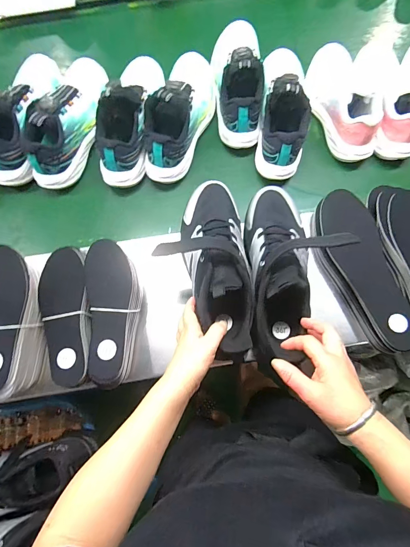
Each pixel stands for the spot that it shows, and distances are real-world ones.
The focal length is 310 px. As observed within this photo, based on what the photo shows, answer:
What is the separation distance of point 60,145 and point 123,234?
18.6 cm

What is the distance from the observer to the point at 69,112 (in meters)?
0.555

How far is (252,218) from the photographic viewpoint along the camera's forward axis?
508 millimetres

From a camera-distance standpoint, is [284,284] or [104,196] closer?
[284,284]

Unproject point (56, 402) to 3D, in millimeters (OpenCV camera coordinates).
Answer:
(-314, 274, 661)

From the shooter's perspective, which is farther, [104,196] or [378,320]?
[104,196]

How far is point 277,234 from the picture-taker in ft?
1.541

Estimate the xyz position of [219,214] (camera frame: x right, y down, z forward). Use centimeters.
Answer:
(2.4, -9.5, 50.1)

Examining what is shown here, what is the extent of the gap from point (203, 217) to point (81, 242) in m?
0.248

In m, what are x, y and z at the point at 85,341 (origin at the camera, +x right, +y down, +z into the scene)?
(-0.182, 0.103, 0.477)

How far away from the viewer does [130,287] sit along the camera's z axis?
48.8 cm

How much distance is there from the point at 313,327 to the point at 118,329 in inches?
11.08

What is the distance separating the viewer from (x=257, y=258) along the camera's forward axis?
46.8 centimetres

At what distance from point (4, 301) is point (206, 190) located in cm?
35.3

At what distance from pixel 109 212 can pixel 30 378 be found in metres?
0.319

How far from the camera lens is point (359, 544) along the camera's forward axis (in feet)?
0.636

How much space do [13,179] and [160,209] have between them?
28.1cm

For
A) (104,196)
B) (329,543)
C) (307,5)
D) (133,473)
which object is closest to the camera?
(329,543)

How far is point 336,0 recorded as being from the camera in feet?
2.328

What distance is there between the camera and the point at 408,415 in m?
1.031

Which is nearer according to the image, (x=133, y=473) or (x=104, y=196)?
(x=133, y=473)

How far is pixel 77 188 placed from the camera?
0.616 metres

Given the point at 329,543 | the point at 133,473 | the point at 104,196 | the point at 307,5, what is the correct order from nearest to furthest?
1. the point at 329,543
2. the point at 133,473
3. the point at 104,196
4. the point at 307,5
